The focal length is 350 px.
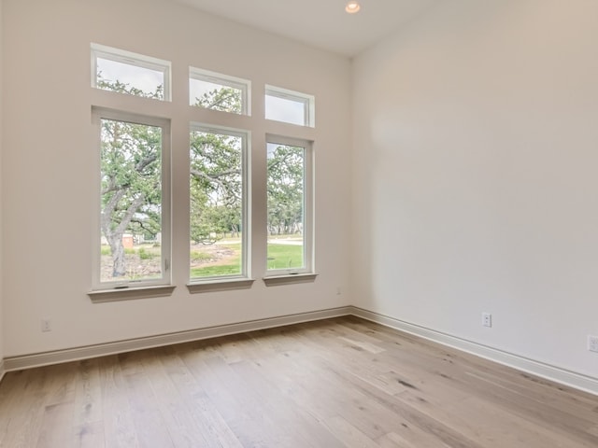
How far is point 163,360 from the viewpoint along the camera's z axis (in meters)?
2.89

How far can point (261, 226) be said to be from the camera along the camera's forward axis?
3.83 metres

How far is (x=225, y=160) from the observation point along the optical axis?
371cm

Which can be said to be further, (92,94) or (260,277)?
(260,277)

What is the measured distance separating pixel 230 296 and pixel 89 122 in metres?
2.06

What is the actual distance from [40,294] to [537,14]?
4.46 meters

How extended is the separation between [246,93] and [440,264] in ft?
8.92

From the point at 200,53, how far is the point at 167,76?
15.8 inches

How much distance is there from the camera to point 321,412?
2.09 meters

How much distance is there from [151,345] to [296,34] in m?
3.60

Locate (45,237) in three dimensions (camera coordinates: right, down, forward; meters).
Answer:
(-2.04, 0.11, 2.78)

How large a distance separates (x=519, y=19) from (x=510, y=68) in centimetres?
37

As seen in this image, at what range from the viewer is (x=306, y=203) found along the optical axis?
4230mm

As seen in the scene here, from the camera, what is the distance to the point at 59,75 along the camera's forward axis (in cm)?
283

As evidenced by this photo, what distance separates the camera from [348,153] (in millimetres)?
4473

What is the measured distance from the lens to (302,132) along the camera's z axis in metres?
4.10

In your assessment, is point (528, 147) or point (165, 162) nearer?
point (528, 147)

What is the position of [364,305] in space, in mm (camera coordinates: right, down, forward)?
(815, 1011, 4277)

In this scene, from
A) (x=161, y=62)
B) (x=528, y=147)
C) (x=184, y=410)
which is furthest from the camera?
(x=161, y=62)

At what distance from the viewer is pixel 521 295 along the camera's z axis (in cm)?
273

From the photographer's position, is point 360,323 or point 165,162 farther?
point 360,323

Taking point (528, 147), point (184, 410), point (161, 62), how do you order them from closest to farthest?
1. point (184, 410)
2. point (528, 147)
3. point (161, 62)

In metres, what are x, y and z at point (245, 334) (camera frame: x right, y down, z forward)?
(-0.56, 1.15, 3.61)
